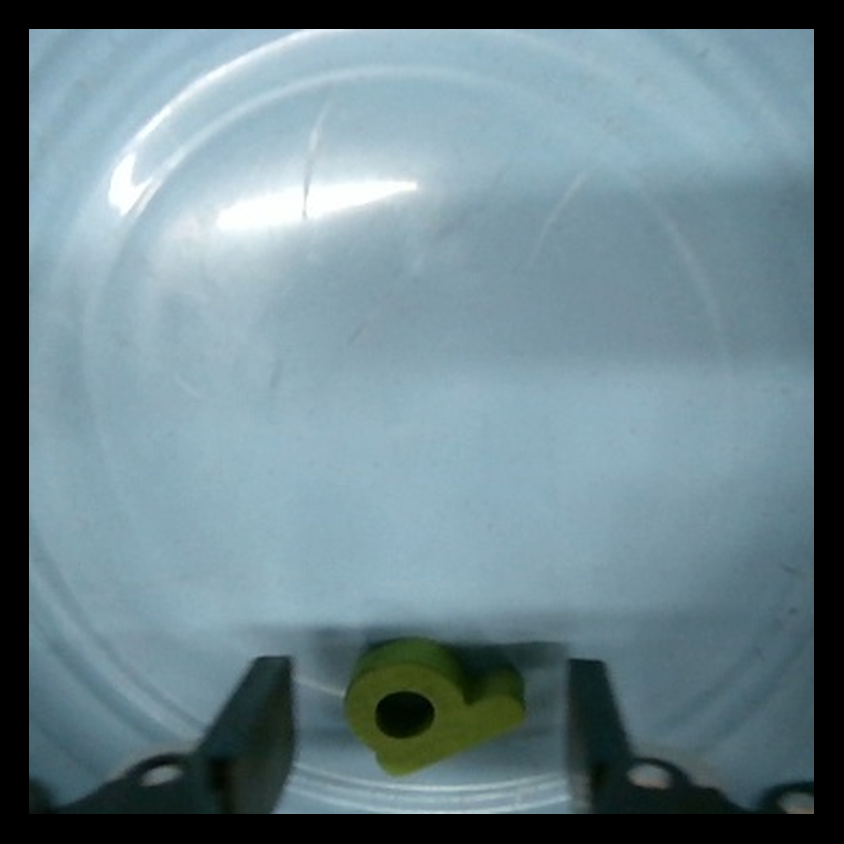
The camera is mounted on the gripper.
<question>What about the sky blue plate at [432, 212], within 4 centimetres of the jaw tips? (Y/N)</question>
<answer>N.</answer>
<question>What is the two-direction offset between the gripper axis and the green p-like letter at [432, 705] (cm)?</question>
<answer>0.1 centimetres to the right, 0.7 centimetres up.</answer>
